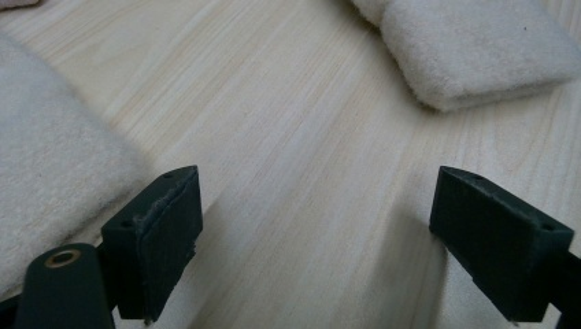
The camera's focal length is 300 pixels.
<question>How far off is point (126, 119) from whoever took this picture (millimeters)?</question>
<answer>around 125mm</answer>
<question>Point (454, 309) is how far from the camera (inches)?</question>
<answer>around 3.7in</answer>
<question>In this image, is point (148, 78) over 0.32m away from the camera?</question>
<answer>no</answer>
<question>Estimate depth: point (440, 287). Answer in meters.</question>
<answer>around 0.096m</answer>
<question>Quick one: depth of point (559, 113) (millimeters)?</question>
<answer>around 128mm</answer>
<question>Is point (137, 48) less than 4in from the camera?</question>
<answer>no</answer>
